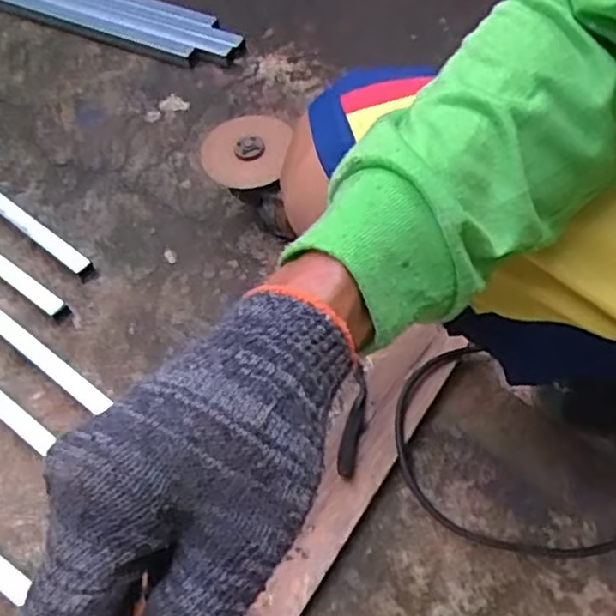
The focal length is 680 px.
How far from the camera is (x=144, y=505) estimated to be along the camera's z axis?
0.19 metres

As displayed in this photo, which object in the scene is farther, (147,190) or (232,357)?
(147,190)

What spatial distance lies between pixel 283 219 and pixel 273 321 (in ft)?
1.53

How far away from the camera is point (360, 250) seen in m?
0.25

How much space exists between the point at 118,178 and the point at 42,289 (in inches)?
6.77

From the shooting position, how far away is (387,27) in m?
0.90

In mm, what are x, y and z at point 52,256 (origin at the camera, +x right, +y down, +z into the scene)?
(-268, -54, 702)

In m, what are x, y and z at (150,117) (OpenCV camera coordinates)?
(-0.191, -0.229, 0.818)

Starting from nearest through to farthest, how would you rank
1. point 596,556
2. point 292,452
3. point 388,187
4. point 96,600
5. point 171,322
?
point 96,600 → point 292,452 → point 388,187 → point 596,556 → point 171,322

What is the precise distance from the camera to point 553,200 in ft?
1.02

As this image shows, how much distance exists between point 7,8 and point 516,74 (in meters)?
0.86

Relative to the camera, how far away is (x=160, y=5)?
0.88m

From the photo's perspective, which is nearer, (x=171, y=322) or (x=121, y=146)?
(x=171, y=322)

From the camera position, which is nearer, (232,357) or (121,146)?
(232,357)

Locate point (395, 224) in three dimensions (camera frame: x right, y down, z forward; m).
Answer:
(0.032, -0.031, 0.257)

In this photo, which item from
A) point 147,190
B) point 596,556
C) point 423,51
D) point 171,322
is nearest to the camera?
point 596,556

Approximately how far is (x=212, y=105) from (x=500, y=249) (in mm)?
621

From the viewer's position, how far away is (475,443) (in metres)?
0.60

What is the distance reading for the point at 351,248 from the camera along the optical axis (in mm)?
246

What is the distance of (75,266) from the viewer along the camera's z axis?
0.69m

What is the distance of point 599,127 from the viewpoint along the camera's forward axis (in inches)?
11.61

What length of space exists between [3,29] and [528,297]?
0.84 m

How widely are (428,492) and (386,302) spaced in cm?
37.0
